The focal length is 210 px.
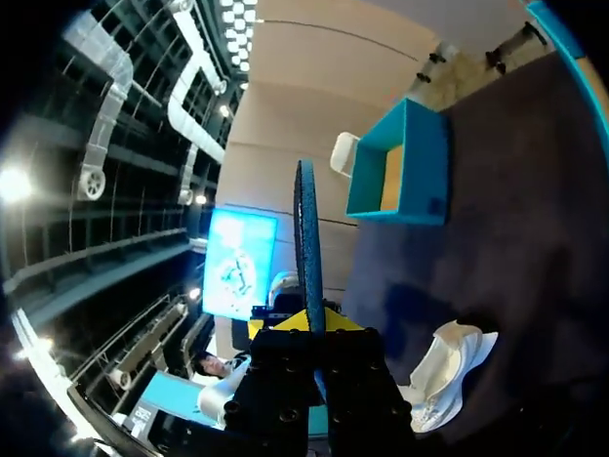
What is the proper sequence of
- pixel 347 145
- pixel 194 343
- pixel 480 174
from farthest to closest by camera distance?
pixel 194 343 → pixel 347 145 → pixel 480 174

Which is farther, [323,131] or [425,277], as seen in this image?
[323,131]

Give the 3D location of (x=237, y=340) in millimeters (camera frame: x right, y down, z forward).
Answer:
(-917, 1477, 2354)

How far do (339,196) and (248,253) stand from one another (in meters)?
1.072

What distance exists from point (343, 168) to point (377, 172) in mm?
1334

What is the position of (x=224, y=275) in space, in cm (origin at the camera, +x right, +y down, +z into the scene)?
(-76.0, 44.3, 181.7)

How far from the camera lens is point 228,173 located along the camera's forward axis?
77.48 inches

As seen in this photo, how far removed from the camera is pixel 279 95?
1.894 meters

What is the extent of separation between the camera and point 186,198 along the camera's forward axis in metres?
5.409

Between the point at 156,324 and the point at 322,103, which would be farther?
the point at 156,324

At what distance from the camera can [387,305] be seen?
0.588 meters

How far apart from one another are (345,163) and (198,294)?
6301 mm

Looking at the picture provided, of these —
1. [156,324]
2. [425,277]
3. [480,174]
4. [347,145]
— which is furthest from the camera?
[156,324]

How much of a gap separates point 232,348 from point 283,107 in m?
3.111

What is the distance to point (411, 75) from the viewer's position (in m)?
1.515

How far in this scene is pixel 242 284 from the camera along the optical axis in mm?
1836

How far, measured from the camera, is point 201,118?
4.991 meters

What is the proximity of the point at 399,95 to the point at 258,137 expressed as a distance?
5.422 feet

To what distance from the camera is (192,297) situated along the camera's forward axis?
5926mm

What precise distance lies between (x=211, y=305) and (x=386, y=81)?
9.660 ft

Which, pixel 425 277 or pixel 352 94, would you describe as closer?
pixel 425 277

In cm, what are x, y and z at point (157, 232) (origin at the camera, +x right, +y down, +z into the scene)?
(-431.6, 9.9, 490.7)

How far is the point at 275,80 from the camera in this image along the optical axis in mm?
1827
